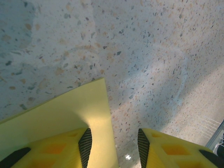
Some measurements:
Q: How far are you from the sheet @ x=70, y=112? Measure from the fingertips.
A: 34 mm
